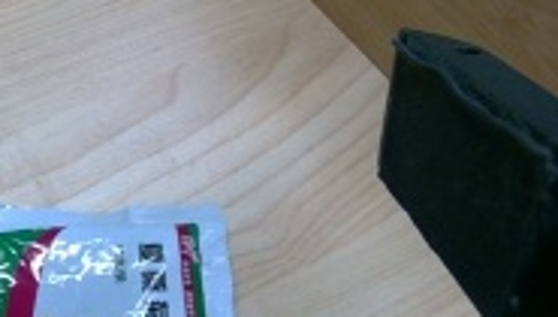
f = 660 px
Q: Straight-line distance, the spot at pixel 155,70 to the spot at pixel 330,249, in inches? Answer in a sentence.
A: I'd say 3.4 inches.
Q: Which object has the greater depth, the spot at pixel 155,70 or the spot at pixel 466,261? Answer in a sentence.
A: The spot at pixel 155,70 sits farther back.
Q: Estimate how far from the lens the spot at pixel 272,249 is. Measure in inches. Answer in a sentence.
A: I'd estimate 8.3 inches.
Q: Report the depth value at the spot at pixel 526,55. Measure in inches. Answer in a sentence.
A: The spot at pixel 526,55 sits about 8.2 inches away.
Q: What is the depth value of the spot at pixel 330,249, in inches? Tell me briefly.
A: About 8.5 inches.
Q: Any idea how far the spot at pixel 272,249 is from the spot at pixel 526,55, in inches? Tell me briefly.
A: About 3.7 inches apart.
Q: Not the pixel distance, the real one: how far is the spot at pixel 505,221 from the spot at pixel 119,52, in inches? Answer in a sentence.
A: It's about 7.0 inches.
